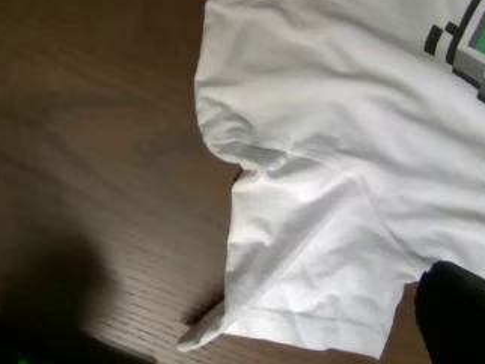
Input: How far apart sideways are the gripper tips and the T-shirt at 433,71, and in what direction?
A) left 7 inches
B) right 7 inches
Output: B
Input: Ignoring left-right and up-down, how far ahead of the fingers along the tool axis is the T-shirt at 433,71?
A) 1 inch
B) 5 inches
C) 3 inches
D) 10 inches
Output: D
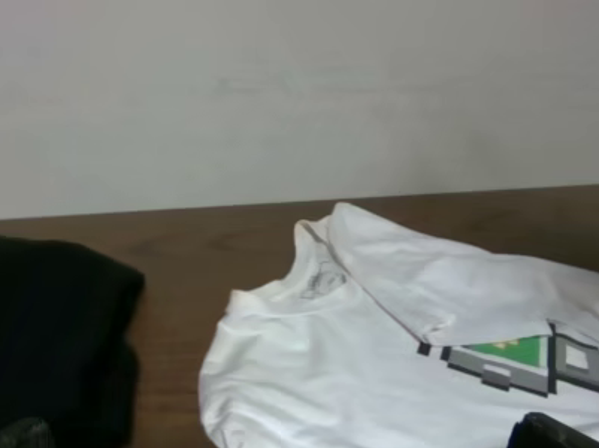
Input: How far apart sideways are the gripper tips and the creased T-shirt at 419,338, and in what direction?
A) right 4 inches
B) left 4 inches
Output: A
Input: Ignoring left-right and up-down, how far ahead of the fingers along the tool axis is the creased T-shirt at 419,338?
A) 63 inches
B) 34 inches
C) 19 inches
D) 10 inches
Output: D
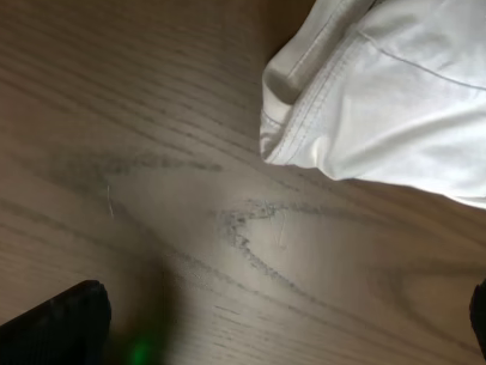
Input: How far apart sideways are the gripper tips and the creased T-shirt at 468,78, and in what direction?
A) right 3 inches
B) left 3 inches
Output: A
Input: Ignoring left-right and up-down, how far ahead of the fingers along the tool axis is the creased T-shirt at 468,78 (inches)? No need to be exact.
Output: 5 inches
